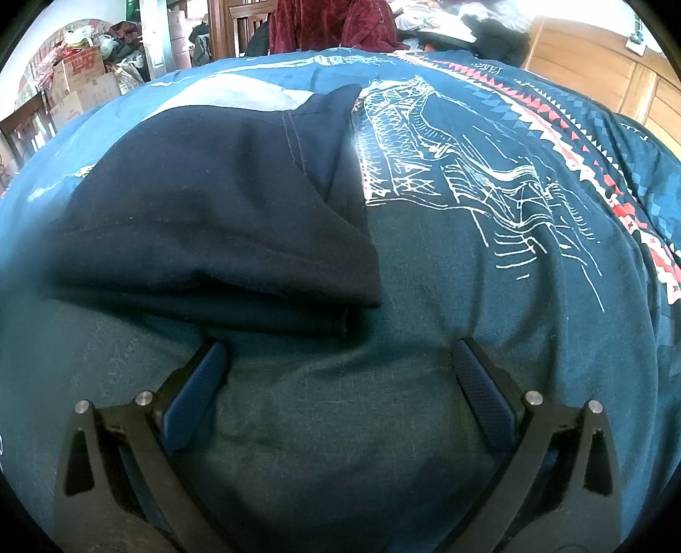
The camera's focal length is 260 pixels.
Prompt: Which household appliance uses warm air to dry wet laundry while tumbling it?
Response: A tumble dryer

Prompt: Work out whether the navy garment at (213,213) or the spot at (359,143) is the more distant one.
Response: The spot at (359,143)

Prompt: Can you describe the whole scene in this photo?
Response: A folded dark piece of fabric lies on a large blue cloth decorated with white line drawings and a red and white patterned strip. Two gripper jaws reach in from the bottom. In the background there are cardboard boxes, piled fabrics, a dark red cloth and wooden furniture.

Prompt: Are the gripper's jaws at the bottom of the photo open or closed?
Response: Open

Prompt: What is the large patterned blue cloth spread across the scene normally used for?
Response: Covering a bed

